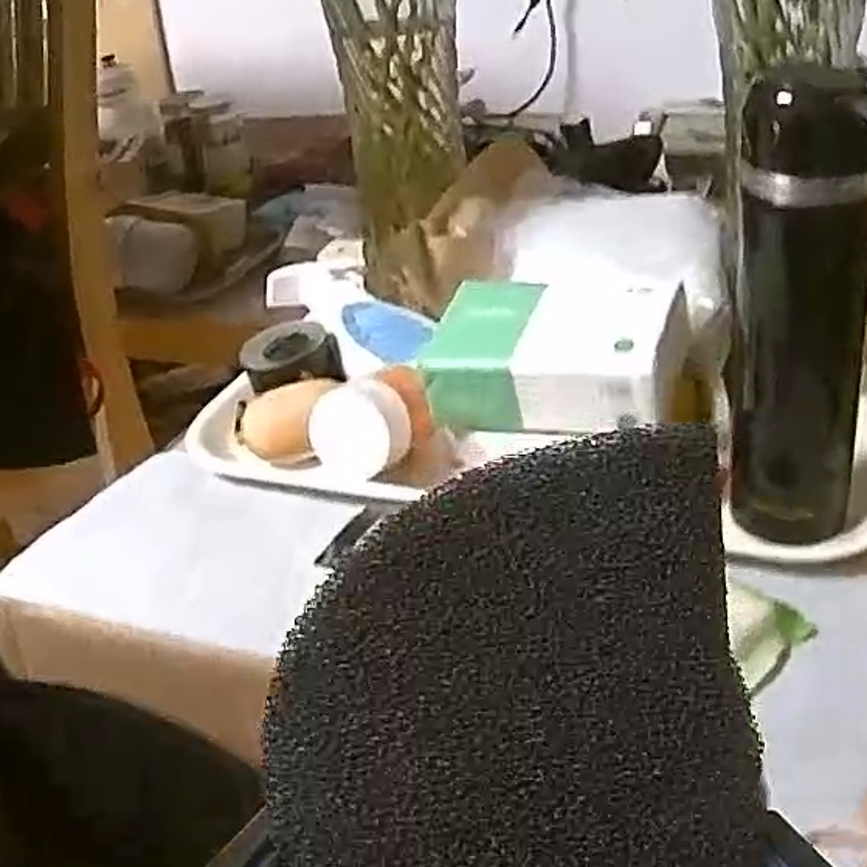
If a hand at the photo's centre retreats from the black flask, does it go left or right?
Left
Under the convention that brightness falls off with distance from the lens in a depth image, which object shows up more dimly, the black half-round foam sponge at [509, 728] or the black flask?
The black flask
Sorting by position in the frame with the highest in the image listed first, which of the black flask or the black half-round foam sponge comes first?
The black flask
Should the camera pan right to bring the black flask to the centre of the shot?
Yes
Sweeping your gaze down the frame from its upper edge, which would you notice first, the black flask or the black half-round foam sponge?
The black flask
